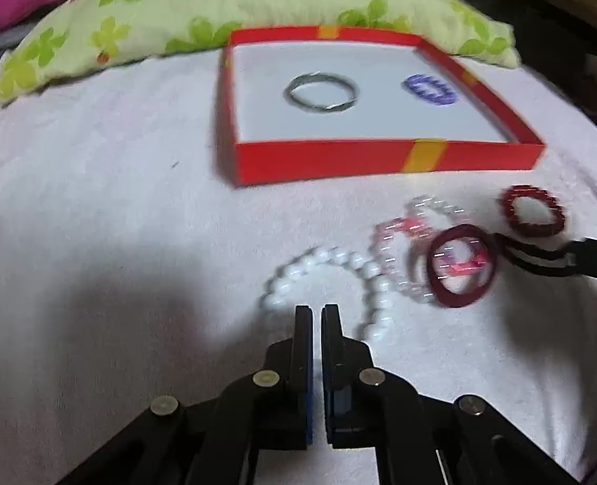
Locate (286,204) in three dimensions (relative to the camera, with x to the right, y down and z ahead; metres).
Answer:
(-0.008, -0.023, 0.196)

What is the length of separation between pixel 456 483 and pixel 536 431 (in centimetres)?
12.2

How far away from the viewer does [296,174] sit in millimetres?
202

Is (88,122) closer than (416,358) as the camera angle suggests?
No

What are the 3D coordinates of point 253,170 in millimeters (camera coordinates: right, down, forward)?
(-28, -44, 193)

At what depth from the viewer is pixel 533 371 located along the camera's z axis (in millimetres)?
134

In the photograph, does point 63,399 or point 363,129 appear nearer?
point 63,399

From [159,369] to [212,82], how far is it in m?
0.280

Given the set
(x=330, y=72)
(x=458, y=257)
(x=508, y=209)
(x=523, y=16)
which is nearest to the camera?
(x=458, y=257)

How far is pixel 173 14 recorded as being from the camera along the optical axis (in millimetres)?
314

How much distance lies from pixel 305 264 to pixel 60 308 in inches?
5.61

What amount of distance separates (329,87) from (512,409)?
0.294m

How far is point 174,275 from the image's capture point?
0.534 ft

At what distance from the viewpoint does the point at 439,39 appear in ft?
1.316

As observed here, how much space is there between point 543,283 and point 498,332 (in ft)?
0.193

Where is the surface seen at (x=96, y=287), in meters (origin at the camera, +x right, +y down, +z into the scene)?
(-0.112, 0.026, 0.154)

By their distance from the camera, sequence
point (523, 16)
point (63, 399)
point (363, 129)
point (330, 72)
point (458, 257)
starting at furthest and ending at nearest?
point (523, 16)
point (330, 72)
point (363, 129)
point (458, 257)
point (63, 399)

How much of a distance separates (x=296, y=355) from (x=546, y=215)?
0.774ft

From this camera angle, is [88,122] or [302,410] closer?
[302,410]

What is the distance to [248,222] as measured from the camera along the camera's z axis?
0.187 m

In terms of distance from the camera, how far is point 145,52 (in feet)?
1.114

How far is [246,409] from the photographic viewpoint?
0.068m

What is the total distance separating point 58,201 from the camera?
18.8cm
